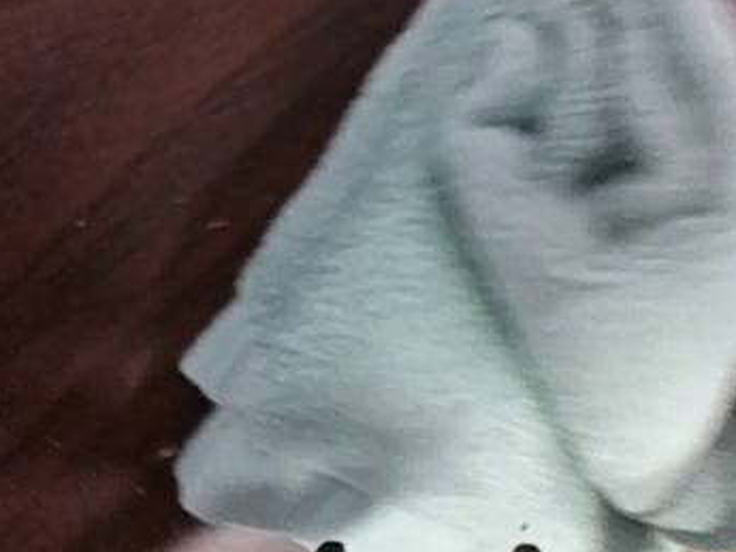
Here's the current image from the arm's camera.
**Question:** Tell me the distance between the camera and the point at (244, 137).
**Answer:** 4.1 inches

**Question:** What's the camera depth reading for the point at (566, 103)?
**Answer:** 3.7 inches

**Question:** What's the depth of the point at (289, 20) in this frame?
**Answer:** 4.1 inches

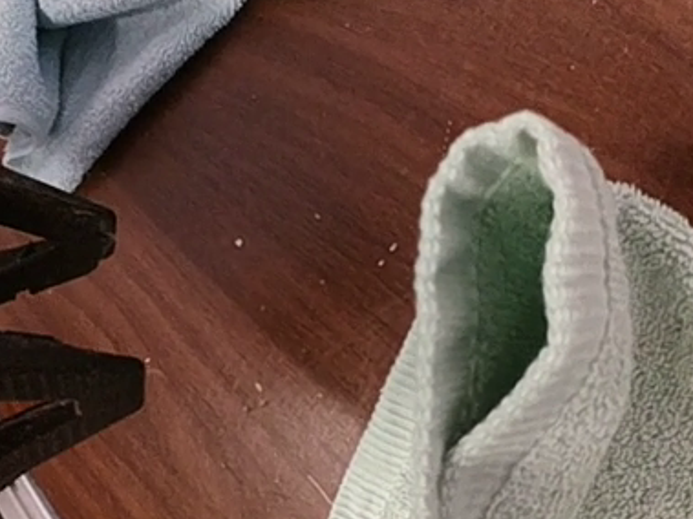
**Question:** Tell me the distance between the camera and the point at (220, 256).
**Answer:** 8.4 inches

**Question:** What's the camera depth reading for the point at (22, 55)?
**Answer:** 9.1 inches

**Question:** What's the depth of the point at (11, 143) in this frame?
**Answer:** 10.1 inches

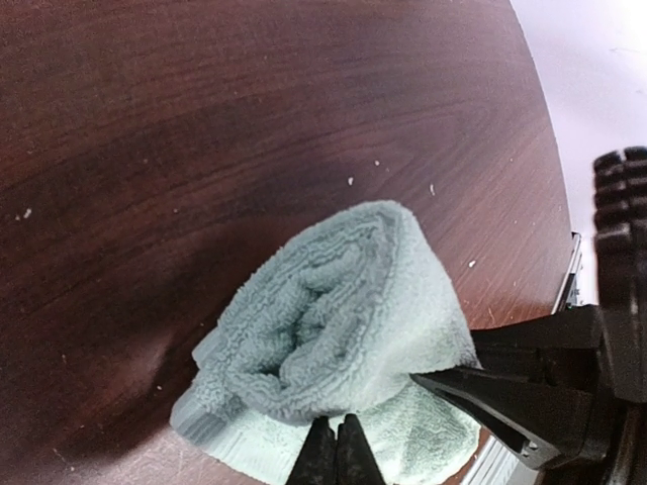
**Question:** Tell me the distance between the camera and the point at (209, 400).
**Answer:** 3.6 inches

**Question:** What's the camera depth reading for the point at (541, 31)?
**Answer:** 14.6 inches

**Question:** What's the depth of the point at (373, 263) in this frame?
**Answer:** 3.8 inches

